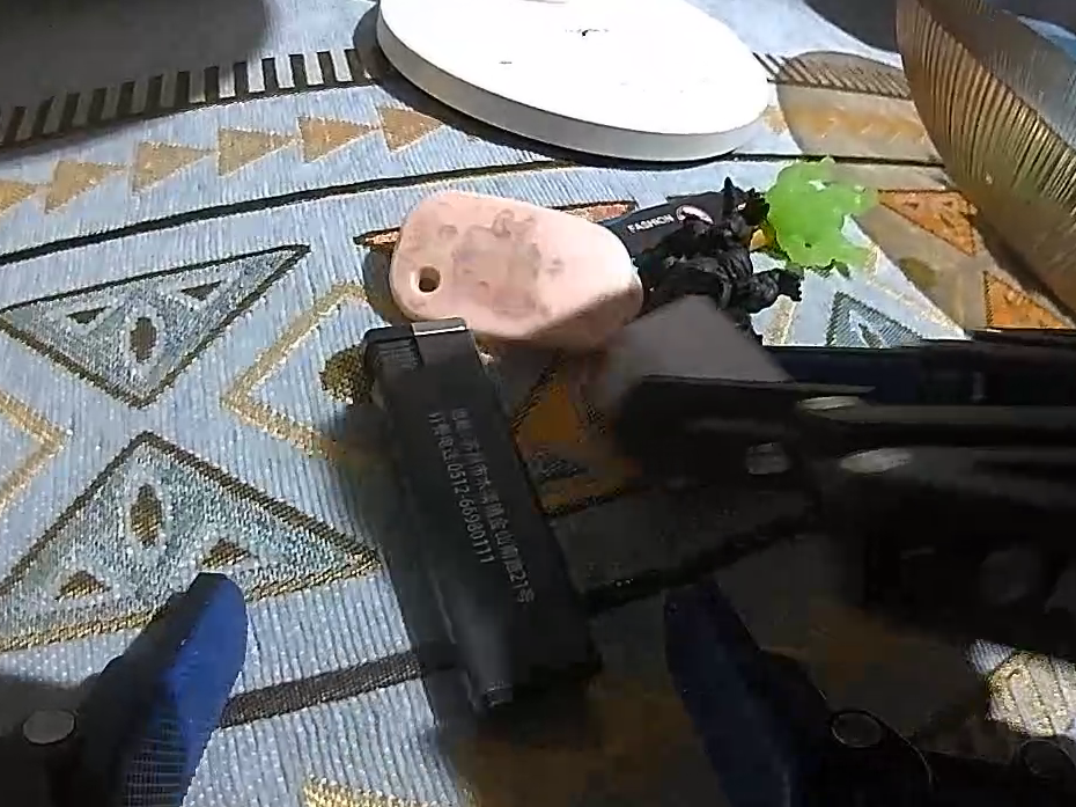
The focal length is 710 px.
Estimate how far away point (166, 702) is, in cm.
8.0
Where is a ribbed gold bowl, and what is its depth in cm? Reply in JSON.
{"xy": [1037, 170], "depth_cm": 17.1}
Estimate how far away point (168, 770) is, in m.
0.08
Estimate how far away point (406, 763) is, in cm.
10.9
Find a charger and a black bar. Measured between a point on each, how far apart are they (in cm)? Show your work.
Charger: pixel (690, 344), depth ≈ 13.7 cm
Black bar: pixel (470, 506), depth ≈ 12.7 cm
Offset across the image ≈ 5.4 cm
Depth offset = 13.7 - 12.7 = 1.0 cm
Straight-line distance = √(offset across the image² + depth offset²) = √(5.4² + 1.0²) = 5.5 cm
